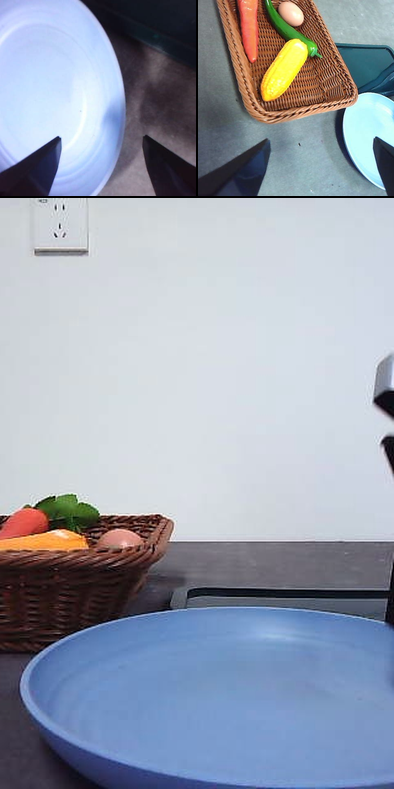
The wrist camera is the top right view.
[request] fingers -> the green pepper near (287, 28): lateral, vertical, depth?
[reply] Left: 7.3 centimetres, up: 7.1 centimetres and forward: 29.9 centimetres
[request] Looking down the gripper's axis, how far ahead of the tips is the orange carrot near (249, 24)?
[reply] 24.7 centimetres
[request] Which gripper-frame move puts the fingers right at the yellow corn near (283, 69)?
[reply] Left: 6.4 centimetres, up: 0.9 centimetres and forward: 19.4 centimetres
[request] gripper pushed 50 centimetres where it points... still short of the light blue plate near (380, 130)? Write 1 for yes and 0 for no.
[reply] 0
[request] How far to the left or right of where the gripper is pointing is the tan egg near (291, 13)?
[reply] Left: 6.7 centimetres
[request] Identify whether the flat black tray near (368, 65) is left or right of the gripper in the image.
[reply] Right
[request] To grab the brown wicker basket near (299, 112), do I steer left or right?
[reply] Left
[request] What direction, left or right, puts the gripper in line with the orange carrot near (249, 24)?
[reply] Left
